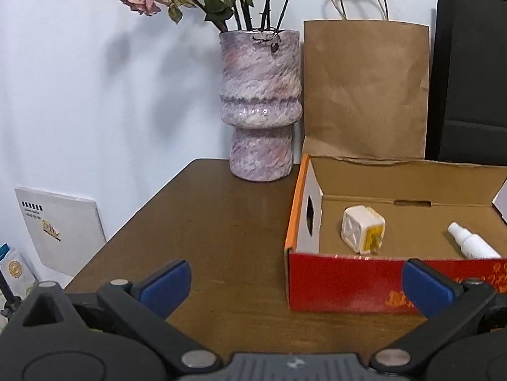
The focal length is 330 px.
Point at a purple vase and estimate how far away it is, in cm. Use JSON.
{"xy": [260, 88], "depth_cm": 46.5}
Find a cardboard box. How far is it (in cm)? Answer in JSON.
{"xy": [418, 197], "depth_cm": 47.4}
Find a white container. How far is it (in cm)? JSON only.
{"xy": [473, 245], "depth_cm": 33.7}
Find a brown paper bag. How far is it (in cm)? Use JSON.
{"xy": [366, 79], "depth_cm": 49.6}
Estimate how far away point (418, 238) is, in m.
0.398
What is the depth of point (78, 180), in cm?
76.1
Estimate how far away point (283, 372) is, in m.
0.055
